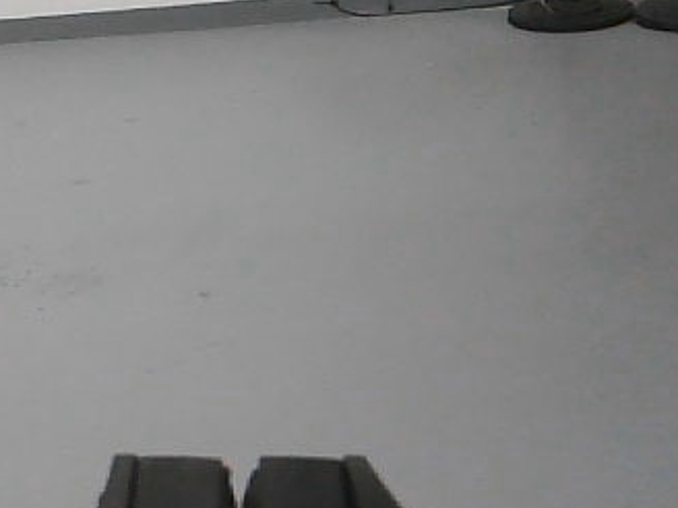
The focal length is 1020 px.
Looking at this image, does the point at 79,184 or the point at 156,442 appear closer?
the point at 156,442

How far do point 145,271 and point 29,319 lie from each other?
0.262m

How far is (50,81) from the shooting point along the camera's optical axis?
10.945 feet

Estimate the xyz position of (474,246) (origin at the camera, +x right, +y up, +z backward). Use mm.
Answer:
(269, 14, -2084)

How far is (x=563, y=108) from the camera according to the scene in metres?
2.724

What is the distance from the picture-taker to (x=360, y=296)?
1.942 meters

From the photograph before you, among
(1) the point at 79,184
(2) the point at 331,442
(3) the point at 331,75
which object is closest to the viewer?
(2) the point at 331,442

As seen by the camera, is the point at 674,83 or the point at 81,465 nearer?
the point at 81,465

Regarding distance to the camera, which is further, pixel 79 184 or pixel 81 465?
pixel 79 184

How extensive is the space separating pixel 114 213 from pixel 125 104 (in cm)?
81.2

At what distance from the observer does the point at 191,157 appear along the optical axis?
2635mm

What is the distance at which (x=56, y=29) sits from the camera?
12.494 ft

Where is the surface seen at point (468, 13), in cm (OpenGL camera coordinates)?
(44.0, 83.0, -359.8)

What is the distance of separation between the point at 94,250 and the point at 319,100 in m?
0.986

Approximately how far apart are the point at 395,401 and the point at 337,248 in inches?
21.48

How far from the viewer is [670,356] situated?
5.582 ft

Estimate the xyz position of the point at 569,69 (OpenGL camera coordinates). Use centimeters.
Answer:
(64.5, 52.3, -298.3)

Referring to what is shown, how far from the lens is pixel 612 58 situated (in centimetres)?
304.1

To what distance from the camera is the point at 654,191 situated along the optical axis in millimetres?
2239

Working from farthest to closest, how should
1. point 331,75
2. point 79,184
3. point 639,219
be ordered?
1. point 331,75
2. point 79,184
3. point 639,219

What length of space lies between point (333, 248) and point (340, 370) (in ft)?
1.460

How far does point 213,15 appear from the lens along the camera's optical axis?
12.307ft

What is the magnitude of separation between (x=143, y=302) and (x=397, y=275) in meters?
0.497
